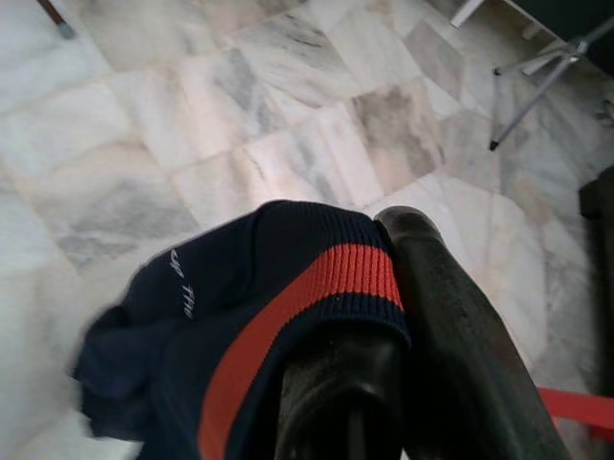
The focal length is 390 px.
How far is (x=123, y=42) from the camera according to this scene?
3.000 feet

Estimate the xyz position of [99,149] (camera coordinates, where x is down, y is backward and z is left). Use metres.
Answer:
(-0.165, -0.820, 0.443)

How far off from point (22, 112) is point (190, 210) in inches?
15.22

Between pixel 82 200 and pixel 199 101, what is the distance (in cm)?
36.0

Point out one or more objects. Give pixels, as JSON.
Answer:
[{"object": "garment", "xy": [240, 326]}]

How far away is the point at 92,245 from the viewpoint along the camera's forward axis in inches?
29.57

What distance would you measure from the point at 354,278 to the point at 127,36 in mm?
1071

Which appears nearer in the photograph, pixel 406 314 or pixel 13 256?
pixel 406 314

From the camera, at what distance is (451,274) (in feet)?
0.214

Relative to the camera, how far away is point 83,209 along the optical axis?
767 mm

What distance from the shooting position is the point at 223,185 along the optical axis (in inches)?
35.44

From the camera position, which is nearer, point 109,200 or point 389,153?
point 109,200

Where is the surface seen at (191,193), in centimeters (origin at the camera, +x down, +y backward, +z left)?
(-7.5, -86.4, 26.0)

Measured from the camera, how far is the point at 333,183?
3.386 ft

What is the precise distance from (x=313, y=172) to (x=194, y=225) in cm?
34.2

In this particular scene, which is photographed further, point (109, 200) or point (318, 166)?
point (318, 166)

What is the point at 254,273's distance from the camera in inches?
4.38

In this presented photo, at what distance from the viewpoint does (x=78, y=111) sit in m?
0.830
